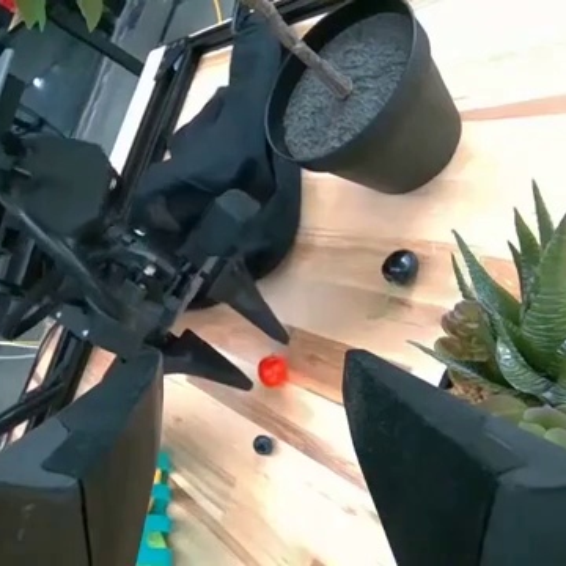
### To move the small dark ball near column 401, row 260 onto the spot of the red cherry near column 272, row 368 by the shortest path, which way does it go in the image, left or right?
left

### Imagine looking back at the camera from the far side of the scene. Would the red cherry near column 272, row 368 be on your left or right compared to the small dark ball near column 401, row 260?
right

